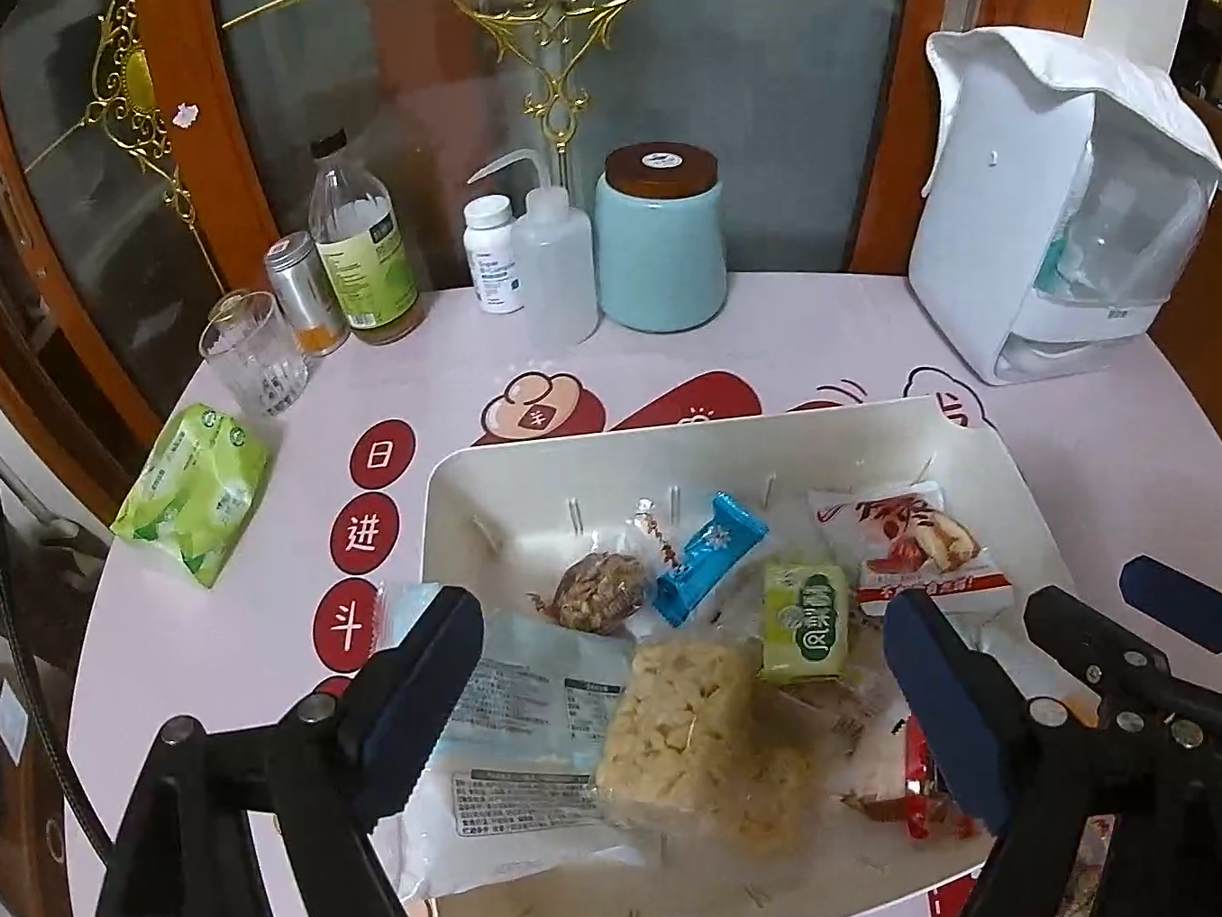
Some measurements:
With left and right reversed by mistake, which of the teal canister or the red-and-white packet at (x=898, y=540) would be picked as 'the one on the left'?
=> the red-and-white packet
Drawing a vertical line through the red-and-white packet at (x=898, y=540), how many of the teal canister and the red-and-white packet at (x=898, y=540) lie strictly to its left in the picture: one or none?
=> one
